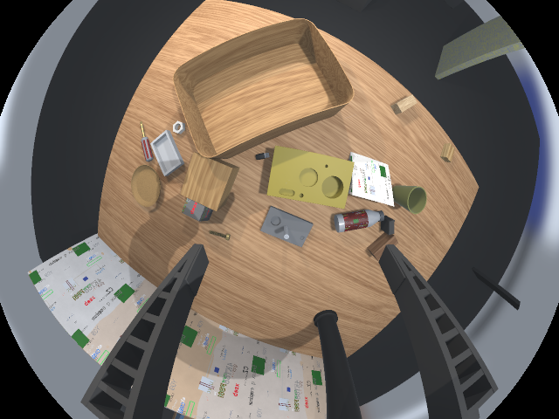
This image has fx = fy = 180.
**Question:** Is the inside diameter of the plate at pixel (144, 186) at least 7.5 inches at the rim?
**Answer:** no

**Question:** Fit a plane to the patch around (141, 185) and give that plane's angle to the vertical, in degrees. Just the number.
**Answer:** 90

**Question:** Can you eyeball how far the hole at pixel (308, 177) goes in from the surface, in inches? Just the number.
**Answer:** 0.3

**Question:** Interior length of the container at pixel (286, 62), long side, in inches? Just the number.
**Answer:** 13.8

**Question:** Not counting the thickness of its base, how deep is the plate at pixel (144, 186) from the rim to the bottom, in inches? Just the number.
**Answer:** 0.6

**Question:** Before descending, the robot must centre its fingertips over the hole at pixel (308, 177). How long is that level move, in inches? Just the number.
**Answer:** 2.2

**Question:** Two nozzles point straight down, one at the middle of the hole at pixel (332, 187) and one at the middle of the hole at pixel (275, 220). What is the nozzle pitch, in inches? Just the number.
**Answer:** 6.4

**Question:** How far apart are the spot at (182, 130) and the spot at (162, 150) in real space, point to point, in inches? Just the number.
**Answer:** 3.5

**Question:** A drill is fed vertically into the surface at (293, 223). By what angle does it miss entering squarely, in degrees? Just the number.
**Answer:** 1

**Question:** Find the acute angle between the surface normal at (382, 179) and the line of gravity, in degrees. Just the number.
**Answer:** 37

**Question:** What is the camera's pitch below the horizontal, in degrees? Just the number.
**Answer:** 76

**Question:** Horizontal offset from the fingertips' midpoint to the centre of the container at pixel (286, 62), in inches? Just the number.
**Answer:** 9.7

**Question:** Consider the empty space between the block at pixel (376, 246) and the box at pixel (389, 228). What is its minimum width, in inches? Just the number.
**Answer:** 0.3

